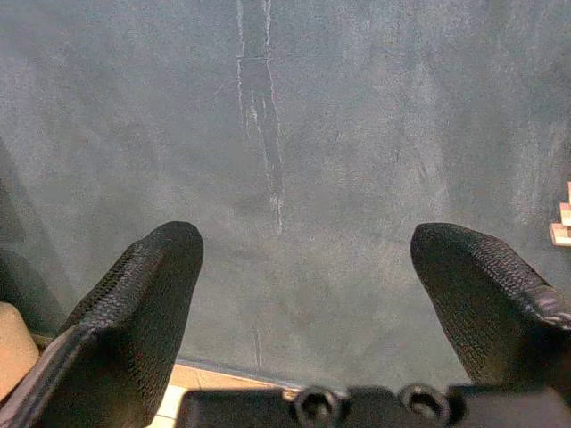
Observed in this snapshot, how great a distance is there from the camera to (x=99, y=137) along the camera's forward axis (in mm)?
578

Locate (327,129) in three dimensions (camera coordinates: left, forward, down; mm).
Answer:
(-56, 485, -108)

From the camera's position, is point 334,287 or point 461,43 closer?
point 461,43

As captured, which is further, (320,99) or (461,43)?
(320,99)

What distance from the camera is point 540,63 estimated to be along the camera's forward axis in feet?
1.311

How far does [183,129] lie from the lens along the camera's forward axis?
0.535 m

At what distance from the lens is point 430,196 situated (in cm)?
49.8

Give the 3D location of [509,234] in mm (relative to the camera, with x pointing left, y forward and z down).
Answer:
(-310, 498, 35)

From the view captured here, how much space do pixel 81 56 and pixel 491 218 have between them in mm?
621

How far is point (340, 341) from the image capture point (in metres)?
0.675

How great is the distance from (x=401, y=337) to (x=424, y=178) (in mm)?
305

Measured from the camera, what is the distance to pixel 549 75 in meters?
0.403

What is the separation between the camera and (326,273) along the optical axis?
1.976 ft

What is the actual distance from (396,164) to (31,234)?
71.7cm

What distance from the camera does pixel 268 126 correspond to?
0.502m

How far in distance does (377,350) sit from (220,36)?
581 millimetres

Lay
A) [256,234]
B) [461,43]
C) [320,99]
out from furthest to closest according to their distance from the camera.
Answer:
[256,234]
[320,99]
[461,43]

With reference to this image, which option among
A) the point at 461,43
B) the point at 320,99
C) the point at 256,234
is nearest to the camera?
the point at 461,43

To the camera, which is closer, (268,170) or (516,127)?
(516,127)

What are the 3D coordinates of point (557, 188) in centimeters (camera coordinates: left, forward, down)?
(-34.4, 45.6, -2.7)

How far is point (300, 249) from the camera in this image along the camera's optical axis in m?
0.590

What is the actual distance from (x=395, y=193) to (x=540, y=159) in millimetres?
176

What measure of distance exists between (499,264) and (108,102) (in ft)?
1.941
